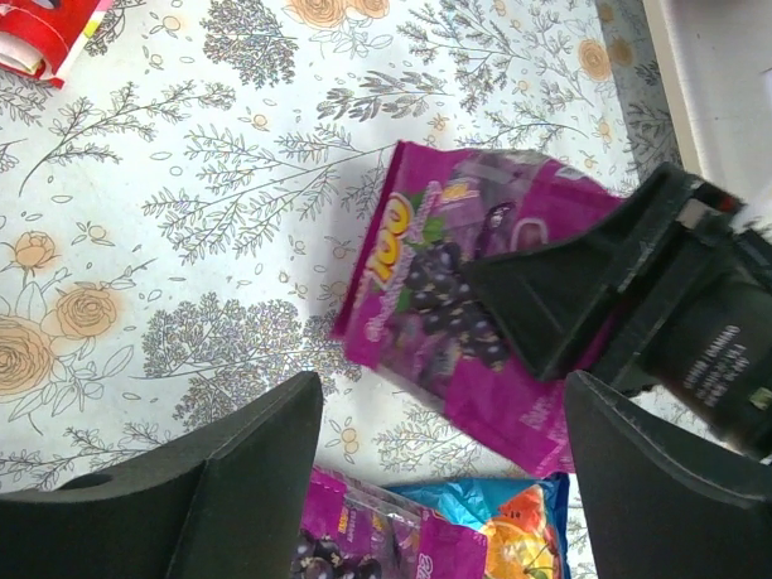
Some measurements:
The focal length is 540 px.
Operator: If the end effector travels 36 mm straight along where it's pointed, does it stop short of the blue candy bag at column 515, row 510?
Robot: Yes.
Operator: Check whether the end effector's approach axis comes within 25 mm of the magenta grape bag at column 474, row 202.
Robot: No.
Operator: Tell me whether the jaws would still fall short of the magenta grape bag at column 474, row 202 once pushed 300 mm along their axis.
Robot: No.
Operator: Does the blue candy bag at column 515, row 510 lie left or right of the jaws?
Robot: Hmm, right.
